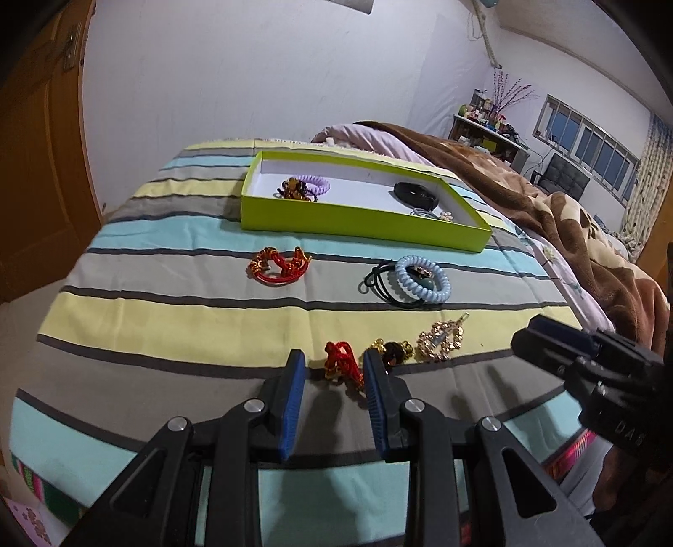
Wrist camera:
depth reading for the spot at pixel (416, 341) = 6.7 inches.
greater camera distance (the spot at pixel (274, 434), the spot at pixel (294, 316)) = The spot at pixel (294, 316).
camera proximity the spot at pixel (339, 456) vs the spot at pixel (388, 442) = The spot at pixel (388, 442).
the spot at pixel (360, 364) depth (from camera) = 6.0 inches.
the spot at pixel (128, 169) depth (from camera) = 33.0 inches.
